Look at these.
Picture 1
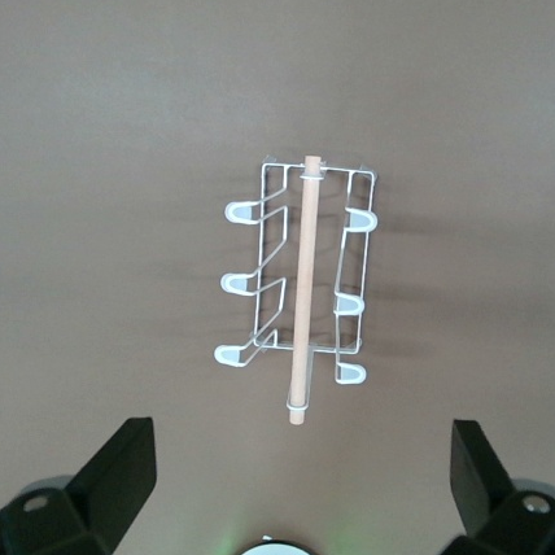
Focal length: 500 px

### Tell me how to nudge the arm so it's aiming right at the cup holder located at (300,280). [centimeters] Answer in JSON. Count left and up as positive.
{"left_cm": 2.1, "up_cm": 1.9}

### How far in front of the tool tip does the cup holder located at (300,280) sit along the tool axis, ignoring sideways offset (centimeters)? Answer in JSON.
{"value_cm": 28.4}

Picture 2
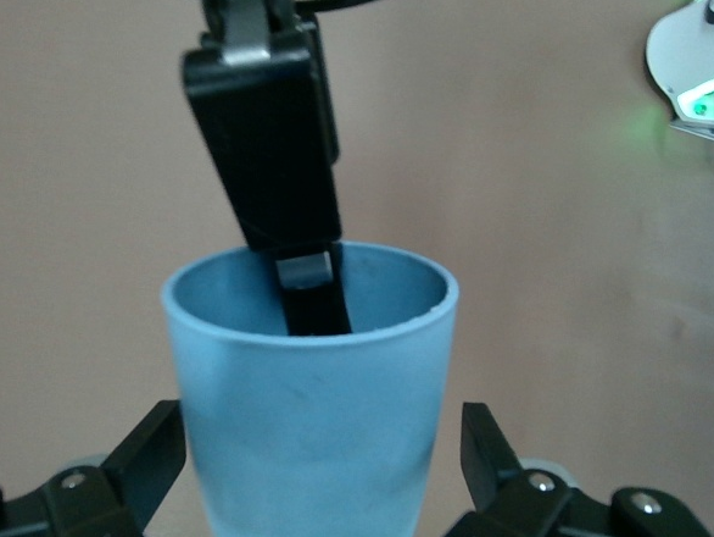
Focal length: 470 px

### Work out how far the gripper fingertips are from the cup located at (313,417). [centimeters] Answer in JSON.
{"value_cm": 4.7}

